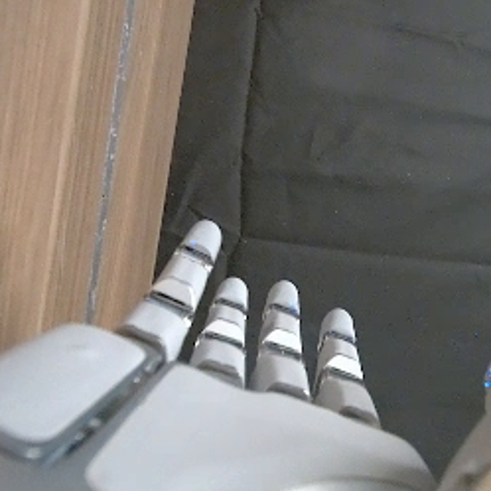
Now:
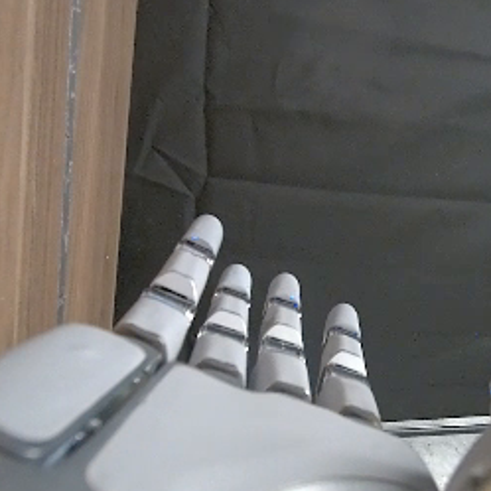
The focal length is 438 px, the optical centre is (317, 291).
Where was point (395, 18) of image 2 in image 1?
[430, 89]
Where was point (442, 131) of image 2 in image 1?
[478, 196]
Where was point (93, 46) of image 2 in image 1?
[137, 112]
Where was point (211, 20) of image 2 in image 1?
[252, 90]
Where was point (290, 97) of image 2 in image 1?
[325, 162]
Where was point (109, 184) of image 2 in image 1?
[144, 242]
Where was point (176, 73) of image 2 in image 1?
[216, 139]
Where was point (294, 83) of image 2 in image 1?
[329, 149]
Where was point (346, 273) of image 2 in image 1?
[377, 337]
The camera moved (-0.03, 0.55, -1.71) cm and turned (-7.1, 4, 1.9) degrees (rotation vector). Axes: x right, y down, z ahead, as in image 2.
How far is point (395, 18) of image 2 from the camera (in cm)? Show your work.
Match in image 1: (430, 89)
Lens distortion: small, but non-square pixels can throw off triangulation
Depth by eye: about 60.5 cm
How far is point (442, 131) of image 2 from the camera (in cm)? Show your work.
Match in image 1: (478, 196)
Lens distortion: small, but non-square pixels can throw off triangulation
Depth by eye: about 67.0 cm
